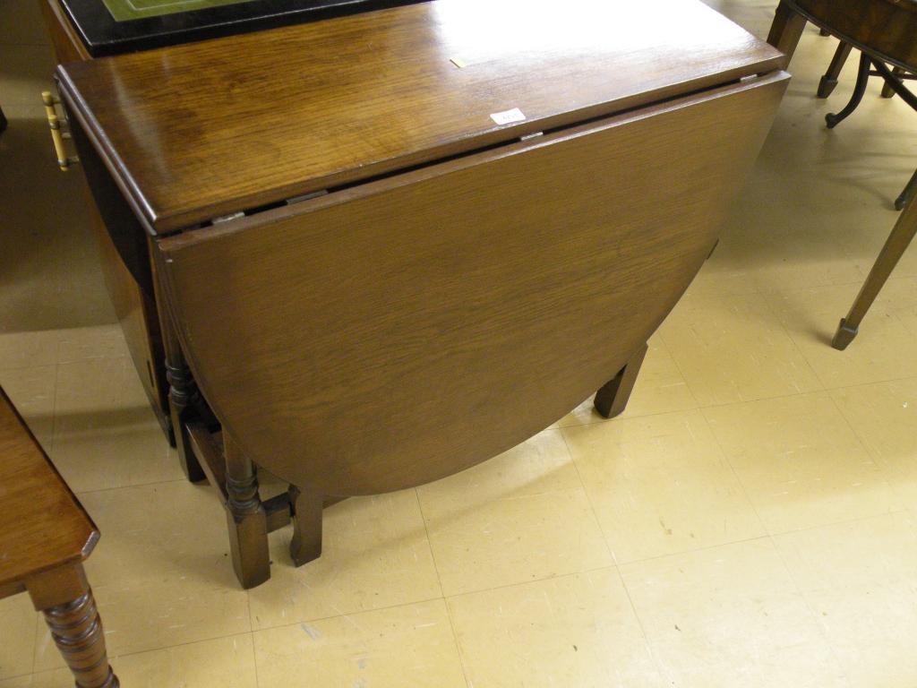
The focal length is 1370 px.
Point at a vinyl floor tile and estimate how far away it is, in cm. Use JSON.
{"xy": [661, 485], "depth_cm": 186.1}
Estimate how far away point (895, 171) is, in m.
2.468
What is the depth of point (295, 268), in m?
1.313
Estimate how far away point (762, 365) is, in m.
2.047
